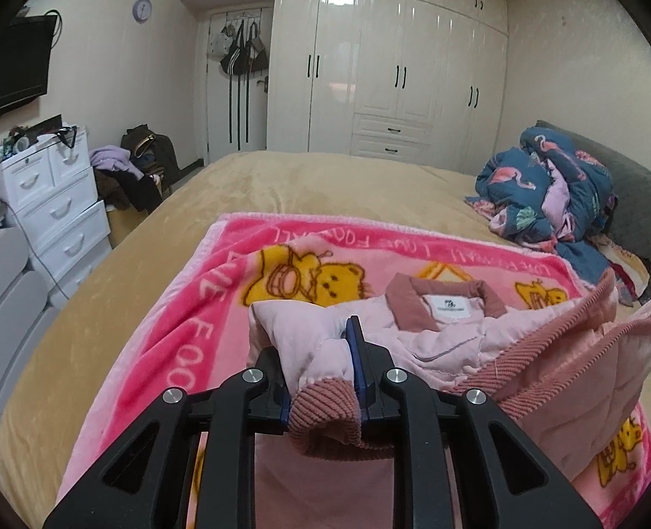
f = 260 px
Q1. i need the depth for the point at (447,267)
(in centimeters) Digits only.
A1. 54.9

Q2. Is the point at (182,352) less than 73 centimetres away from where the picture was taken? True or false?
A2. True.

Q3. Of the point at (305,194) and the point at (108,347), which one is farther from the camera?
A3. point at (305,194)

Q4. Find the real distance, not the image one, between the point at (305,194) and the point at (136,329). (in centimeters) Digits only.
A4. 67.2

